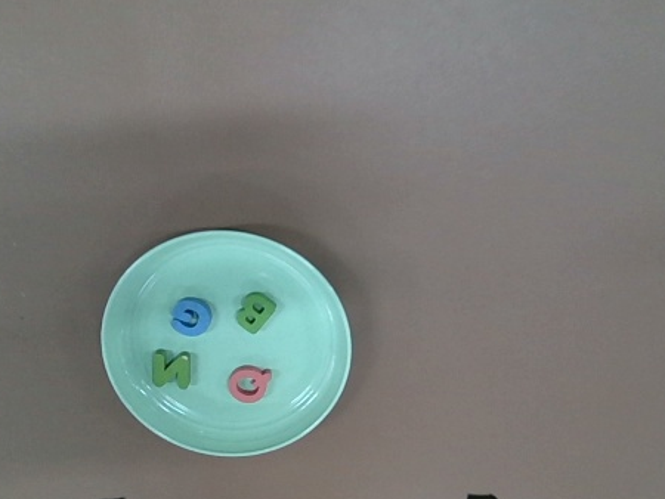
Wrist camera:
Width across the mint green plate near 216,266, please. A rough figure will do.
I'd say 20 cm.
